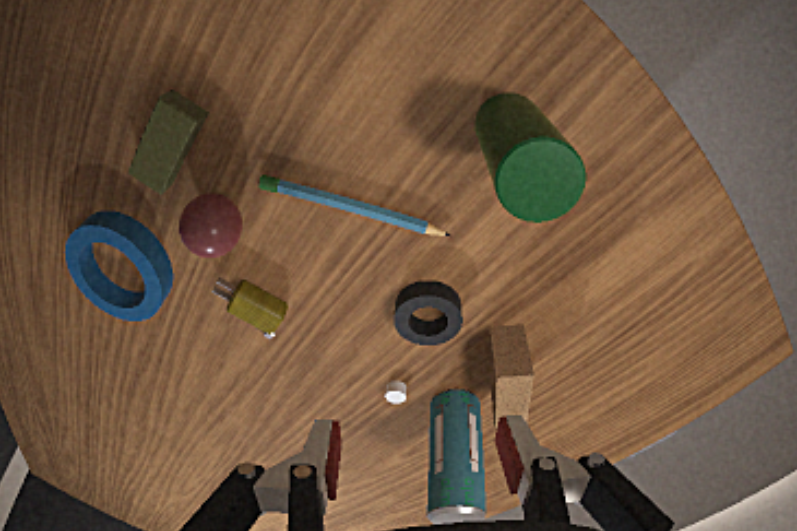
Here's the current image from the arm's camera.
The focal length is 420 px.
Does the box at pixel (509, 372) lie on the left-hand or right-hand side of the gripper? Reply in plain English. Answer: That's right.
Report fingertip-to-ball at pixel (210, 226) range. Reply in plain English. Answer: Estimated at 20.8 cm.
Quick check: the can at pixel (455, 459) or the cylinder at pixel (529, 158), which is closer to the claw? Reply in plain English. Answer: Closer one's the cylinder.
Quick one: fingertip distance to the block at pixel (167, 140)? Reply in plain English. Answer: 24.6 cm in a straight line.
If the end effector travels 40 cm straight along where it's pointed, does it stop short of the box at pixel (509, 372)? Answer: No.
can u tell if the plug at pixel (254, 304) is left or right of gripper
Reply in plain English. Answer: Left, as far as I can tell.
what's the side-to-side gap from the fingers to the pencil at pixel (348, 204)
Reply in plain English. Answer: Best guess: 3.5 cm to the left.
